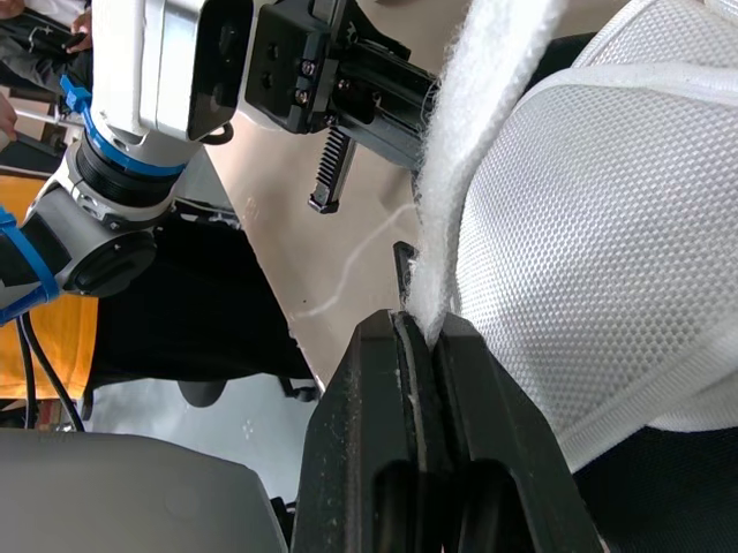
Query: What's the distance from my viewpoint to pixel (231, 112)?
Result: 16.2 centimetres
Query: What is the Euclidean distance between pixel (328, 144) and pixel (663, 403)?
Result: 16.1 centimetres
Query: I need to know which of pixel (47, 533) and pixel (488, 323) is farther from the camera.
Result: pixel (47, 533)
